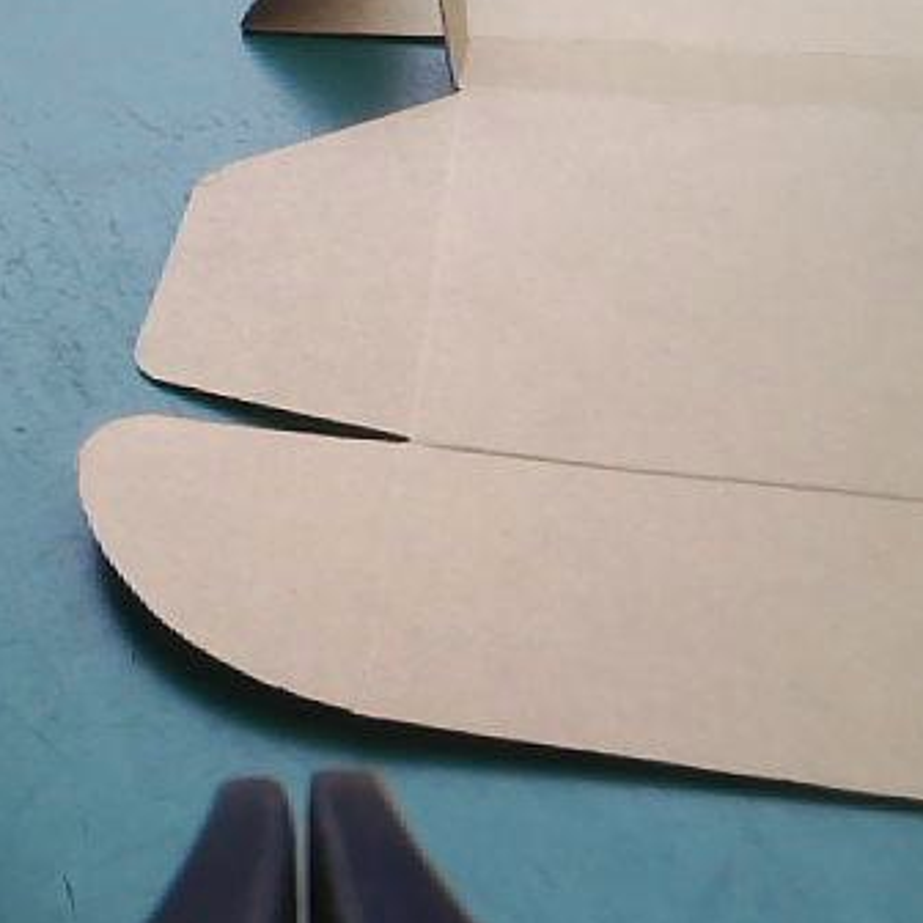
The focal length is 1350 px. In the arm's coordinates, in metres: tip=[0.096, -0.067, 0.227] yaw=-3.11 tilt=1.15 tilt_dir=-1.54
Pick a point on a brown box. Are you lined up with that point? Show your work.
Brown box: at (792, 256)
Going straight down, the gripper lands: below the picture
Offset right in the picture ≈ 0.180 m
Offset up in the picture ≈ 0.336 m
Picture right, in the arm's axes = (cos(yaw), sin(yaw)) = (cos(-3.11), sin(-3.11)) = (-1.000, -0.032)
Picture up, in the arm's axes = (-sin(yaw), cos(yaw)) = (0.032, -1.000)
Move = offset right × picture right + offset up × picture up = 0.180 × (-1.000, -0.032) + 0.336 × (0.032, -1.000) = (-0.169, -0.342) m
Goal = tip + move = (0.096, -0.067) + (-0.169, -0.342) = (-0.073, -0.409) m
Distance to move = √((-0.169)² + (-0.342)²) = 0.381 m
Lined up (within 0.02 m)? 0.381 ≥ 0.02, so no
